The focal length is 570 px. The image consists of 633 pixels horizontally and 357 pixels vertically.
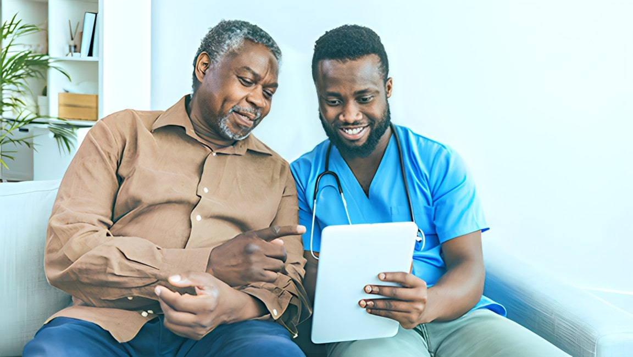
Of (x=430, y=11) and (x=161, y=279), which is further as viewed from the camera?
(x=430, y=11)

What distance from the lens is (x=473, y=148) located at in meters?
1.90

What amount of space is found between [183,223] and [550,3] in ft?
4.67

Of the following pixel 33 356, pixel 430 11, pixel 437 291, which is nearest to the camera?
pixel 33 356

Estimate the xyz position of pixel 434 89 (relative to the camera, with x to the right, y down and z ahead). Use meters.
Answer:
(0.38, -0.29, 1.84)

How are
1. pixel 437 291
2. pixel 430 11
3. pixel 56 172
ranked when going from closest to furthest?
pixel 437 291, pixel 430 11, pixel 56 172

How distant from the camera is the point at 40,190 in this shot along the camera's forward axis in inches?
56.8

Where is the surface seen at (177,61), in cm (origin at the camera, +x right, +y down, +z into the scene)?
(-44, -37, 179)

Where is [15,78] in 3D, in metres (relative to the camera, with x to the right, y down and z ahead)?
(-1.65, -0.55, 3.12)

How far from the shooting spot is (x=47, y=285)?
1.36 m

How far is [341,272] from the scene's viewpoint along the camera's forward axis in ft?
3.95

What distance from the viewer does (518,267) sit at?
59.4 inches

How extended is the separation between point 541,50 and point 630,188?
63 centimetres

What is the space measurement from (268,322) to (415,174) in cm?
53

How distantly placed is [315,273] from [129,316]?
445 mm

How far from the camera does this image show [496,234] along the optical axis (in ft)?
6.58

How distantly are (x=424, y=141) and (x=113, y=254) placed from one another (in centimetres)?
81

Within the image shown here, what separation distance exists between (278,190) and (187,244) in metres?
0.26

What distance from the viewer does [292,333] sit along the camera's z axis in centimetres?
133

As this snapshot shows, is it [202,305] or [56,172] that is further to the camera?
[56,172]

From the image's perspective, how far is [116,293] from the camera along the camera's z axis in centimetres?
122

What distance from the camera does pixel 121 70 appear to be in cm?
202

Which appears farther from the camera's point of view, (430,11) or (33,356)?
(430,11)
